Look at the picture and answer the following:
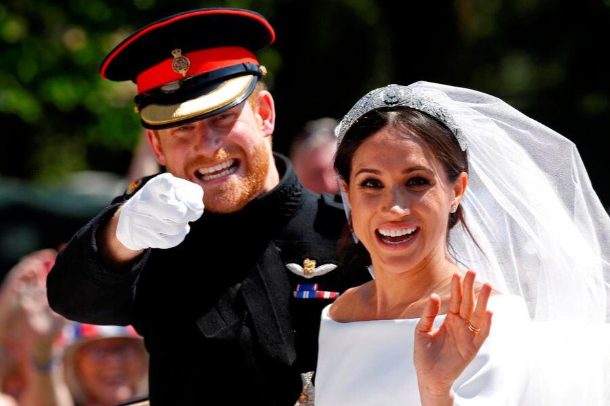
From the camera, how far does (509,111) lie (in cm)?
529

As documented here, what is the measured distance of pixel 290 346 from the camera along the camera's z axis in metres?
5.88

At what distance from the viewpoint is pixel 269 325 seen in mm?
5902

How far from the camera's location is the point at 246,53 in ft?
21.1

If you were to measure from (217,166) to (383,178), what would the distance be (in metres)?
1.31

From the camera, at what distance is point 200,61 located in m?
6.14

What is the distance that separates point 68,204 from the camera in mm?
12828

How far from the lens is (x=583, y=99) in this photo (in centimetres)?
1667

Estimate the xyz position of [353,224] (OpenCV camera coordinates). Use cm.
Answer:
(13, 6, 512)

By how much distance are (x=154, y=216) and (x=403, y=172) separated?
71cm

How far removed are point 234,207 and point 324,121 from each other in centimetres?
487

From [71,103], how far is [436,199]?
10.8 metres

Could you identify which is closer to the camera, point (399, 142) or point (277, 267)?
point (399, 142)

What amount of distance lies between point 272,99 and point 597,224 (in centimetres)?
170

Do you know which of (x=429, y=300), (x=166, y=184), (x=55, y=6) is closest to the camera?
(x=429, y=300)

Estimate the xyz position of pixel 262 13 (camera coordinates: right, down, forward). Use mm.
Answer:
(-389, -1740, 16906)

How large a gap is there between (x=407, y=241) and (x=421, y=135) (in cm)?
28

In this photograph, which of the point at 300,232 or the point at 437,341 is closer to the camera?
the point at 437,341

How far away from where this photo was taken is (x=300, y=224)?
248 inches

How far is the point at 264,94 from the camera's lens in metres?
6.45

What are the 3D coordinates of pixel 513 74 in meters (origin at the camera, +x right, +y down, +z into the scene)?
(2.59, -1.60, 22.91)

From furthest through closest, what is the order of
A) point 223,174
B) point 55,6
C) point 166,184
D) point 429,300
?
point 55,6 > point 223,174 > point 166,184 > point 429,300

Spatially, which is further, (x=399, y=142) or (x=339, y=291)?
(x=339, y=291)
